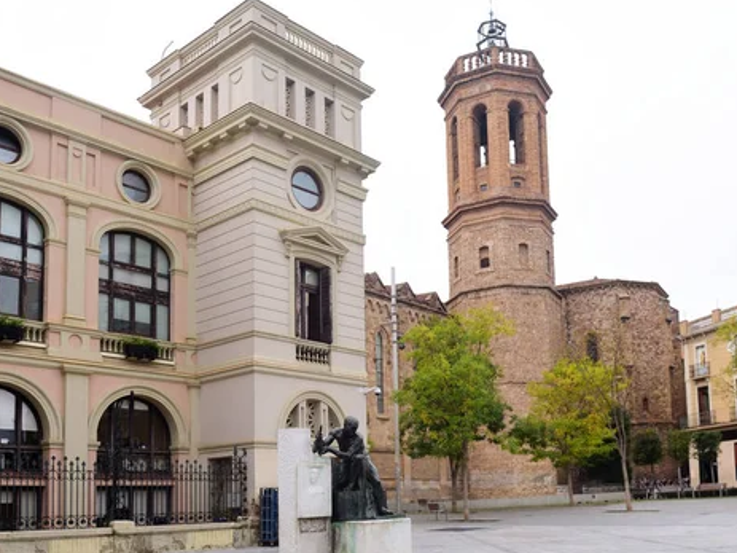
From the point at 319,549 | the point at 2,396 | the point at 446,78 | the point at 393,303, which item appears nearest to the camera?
the point at 319,549

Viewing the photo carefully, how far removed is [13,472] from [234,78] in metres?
12.4

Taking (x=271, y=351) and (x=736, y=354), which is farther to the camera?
(x=736, y=354)

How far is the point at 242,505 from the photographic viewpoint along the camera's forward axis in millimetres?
25099

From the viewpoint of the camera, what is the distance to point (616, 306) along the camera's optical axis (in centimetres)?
6061

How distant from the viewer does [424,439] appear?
38.0 metres

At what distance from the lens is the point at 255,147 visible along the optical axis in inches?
1073

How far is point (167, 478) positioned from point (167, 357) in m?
3.36

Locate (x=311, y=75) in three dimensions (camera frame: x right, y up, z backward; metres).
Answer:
(-1.75, 6.14, -29.84)

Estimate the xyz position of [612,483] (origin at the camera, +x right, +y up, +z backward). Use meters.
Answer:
(14.55, -12.37, -57.89)

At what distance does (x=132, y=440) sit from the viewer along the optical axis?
85.8ft

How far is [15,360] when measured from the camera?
77.0 ft

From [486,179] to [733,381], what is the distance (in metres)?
18.2

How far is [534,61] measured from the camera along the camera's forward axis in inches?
2278

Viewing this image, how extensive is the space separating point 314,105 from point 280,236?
4825mm

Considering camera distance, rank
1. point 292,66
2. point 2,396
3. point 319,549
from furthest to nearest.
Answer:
point 292,66, point 2,396, point 319,549

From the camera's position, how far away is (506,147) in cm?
5553

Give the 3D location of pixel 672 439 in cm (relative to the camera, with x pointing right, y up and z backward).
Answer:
(1785, -953, -5688)

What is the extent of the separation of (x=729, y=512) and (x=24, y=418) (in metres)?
20.5

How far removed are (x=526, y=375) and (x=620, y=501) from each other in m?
8.09

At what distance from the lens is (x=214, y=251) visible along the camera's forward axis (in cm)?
2794

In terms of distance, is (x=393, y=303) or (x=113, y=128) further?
(x=393, y=303)

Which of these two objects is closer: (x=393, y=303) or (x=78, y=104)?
(x=78, y=104)
